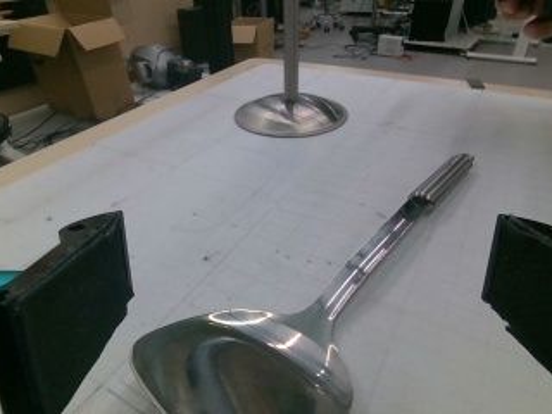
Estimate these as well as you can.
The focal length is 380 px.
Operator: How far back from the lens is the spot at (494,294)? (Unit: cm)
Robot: The depth is 9.2 centimeters.
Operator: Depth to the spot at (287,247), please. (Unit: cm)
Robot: Depth: 28.4 centimeters.
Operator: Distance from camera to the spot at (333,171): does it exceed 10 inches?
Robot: yep
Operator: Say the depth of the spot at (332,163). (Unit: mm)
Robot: I'd estimate 390 millimeters.
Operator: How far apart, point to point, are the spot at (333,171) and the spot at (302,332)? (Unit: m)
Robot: 0.196 meters
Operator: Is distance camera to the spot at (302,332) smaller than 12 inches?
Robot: yep
